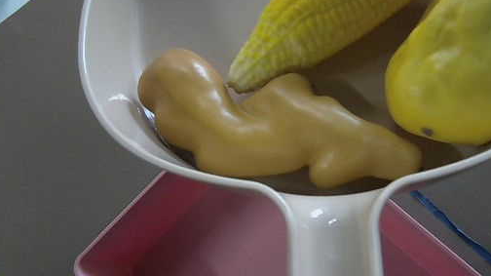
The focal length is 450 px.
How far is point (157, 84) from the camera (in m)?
0.185
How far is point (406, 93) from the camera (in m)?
0.180
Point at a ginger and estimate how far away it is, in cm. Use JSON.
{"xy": [284, 130], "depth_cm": 17.7}
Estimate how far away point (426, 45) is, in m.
0.180
